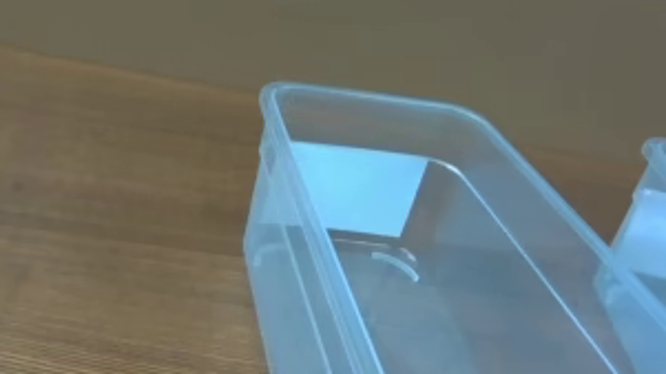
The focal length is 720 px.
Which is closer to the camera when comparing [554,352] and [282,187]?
[282,187]

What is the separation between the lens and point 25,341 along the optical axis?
31.2cm

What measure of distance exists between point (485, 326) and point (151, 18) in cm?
35.8

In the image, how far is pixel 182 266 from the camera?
1.294 feet

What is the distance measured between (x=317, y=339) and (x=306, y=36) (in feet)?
1.268

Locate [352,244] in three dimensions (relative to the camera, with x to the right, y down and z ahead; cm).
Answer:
(1.0, 3.5, 45.4)

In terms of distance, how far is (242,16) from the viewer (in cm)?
58.9

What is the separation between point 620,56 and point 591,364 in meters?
0.371

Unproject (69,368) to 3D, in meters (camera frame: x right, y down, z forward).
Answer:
(-0.118, 0.082, 0.308)

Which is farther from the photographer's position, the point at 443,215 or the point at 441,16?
the point at 441,16

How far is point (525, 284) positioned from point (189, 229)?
0.186 meters

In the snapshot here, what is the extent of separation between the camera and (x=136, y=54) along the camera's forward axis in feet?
1.953

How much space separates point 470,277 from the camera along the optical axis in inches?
16.90

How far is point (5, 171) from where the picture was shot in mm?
423

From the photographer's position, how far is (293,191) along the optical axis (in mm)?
306

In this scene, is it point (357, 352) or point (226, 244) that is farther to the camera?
point (226, 244)

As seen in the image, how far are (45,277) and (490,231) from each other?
0.239 meters

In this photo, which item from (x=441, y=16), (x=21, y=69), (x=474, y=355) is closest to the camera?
(x=474, y=355)

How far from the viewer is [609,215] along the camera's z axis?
0.593m

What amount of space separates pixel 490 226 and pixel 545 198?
0.053 m

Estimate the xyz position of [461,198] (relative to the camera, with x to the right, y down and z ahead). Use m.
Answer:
(0.070, 0.006, 0.433)

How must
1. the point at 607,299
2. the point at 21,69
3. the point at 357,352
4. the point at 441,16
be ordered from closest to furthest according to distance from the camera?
the point at 357,352 → the point at 607,299 → the point at 21,69 → the point at 441,16

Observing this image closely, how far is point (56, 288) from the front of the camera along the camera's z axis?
1.143 feet
